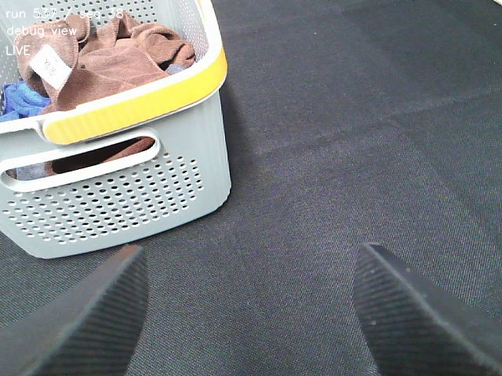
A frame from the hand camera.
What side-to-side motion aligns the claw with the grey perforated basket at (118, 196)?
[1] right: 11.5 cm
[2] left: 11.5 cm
[2]
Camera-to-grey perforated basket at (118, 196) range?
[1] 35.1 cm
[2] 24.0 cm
[1]
